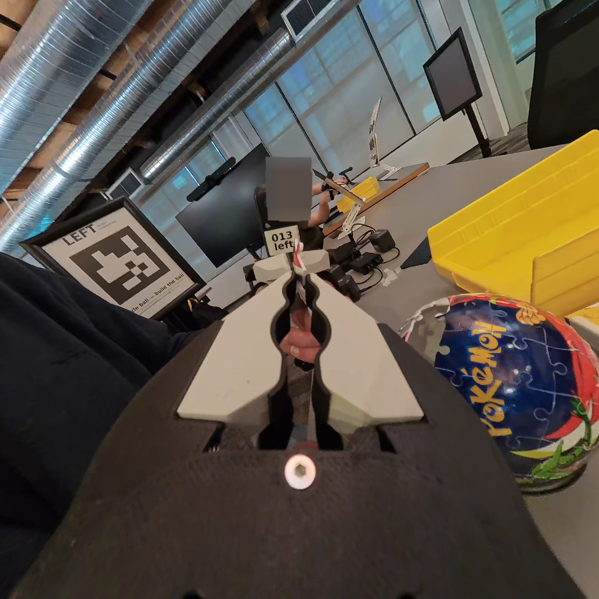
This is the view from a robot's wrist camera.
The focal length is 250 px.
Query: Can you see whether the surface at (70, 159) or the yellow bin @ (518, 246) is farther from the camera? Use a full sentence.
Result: Comparing the yellow bin @ (518, 246) and the surface at (70, 159), the more distant object is the surface at (70, 159).
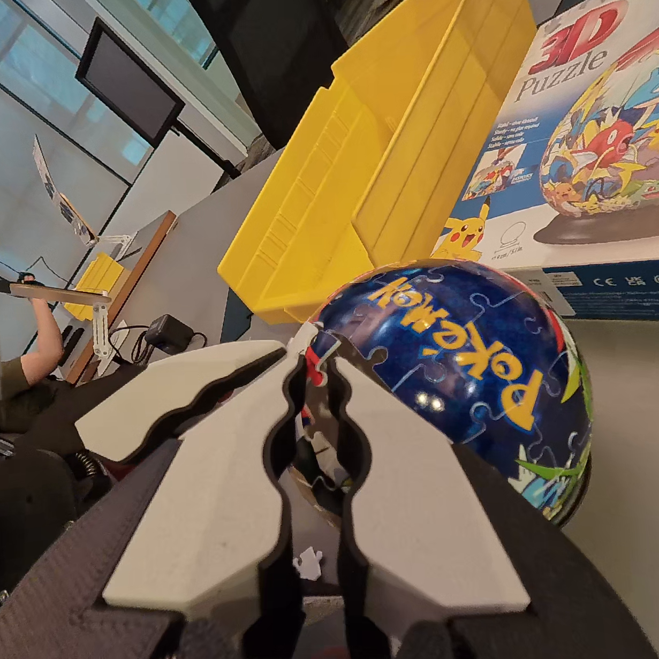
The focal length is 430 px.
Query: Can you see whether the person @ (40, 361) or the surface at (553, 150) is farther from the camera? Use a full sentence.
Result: Comparing the surface at (553, 150) and the person @ (40, 361), the more distant object is the person @ (40, 361).
